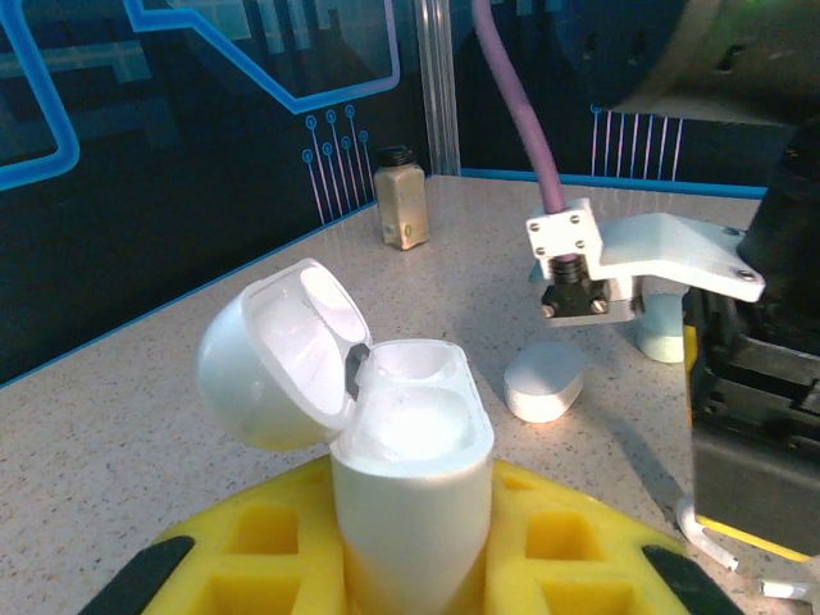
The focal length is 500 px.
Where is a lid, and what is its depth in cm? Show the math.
Position in the image: (277, 359)
Edges: (230, 302), (345, 417)
Size in pixels = sqrt((345 - 230)^2 + (417 - 302)^2) = 163 px
Physical size: about 2.0 cm
Distance from the camera = focal length * physical size / size in pixels = 500 * 2.0 / 163 = 6.1 cm
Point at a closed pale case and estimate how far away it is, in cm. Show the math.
Position in the image: (545, 382)
Edges: (504, 382), (582, 382)
Size in pixels = 582 - 504 = 78 px
Physical size: about 4.7 cm
Distance from the camera = focal length * physical size / size in pixels = 500 * 4.7 / 78 = 30.1 cm
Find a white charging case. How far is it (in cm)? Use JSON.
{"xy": [411, 450], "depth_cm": 6.1}
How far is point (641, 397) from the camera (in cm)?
30.6
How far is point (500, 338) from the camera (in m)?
0.381
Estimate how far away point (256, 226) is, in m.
0.618
